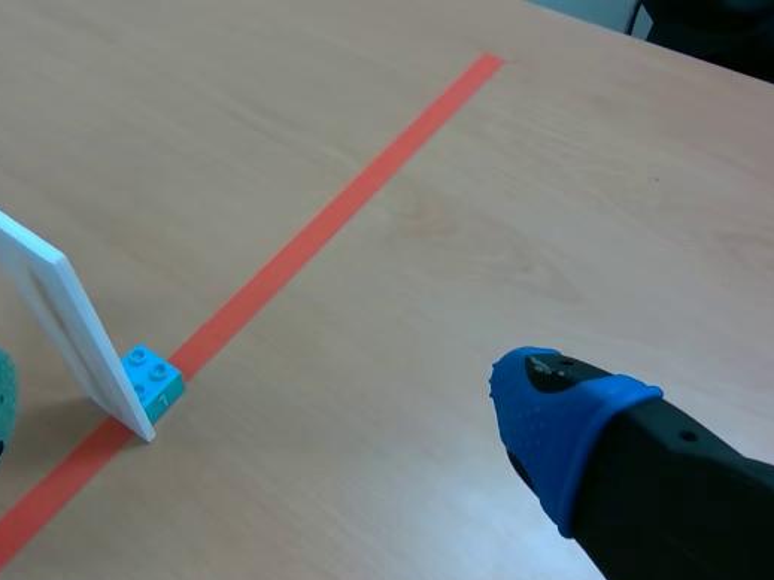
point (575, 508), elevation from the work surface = 20.7 centimetres
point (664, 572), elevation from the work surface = 22.3 centimetres
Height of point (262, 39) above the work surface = 0.0 centimetres
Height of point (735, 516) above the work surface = 23.8 centimetres
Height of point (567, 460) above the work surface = 21.4 centimetres
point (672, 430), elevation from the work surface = 23.1 centimetres
